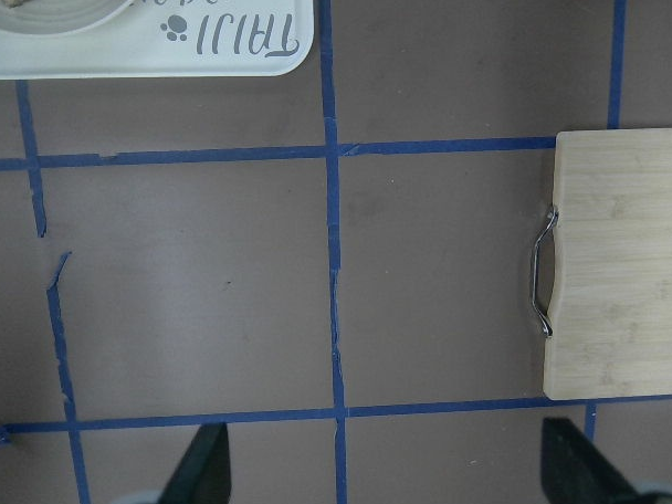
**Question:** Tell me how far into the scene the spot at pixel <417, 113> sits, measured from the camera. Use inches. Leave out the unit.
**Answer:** 16.7

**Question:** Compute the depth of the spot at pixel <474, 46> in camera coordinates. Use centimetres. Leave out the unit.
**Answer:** 41.3

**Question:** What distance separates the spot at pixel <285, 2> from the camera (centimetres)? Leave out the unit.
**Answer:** 40.1

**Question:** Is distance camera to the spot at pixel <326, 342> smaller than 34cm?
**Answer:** no

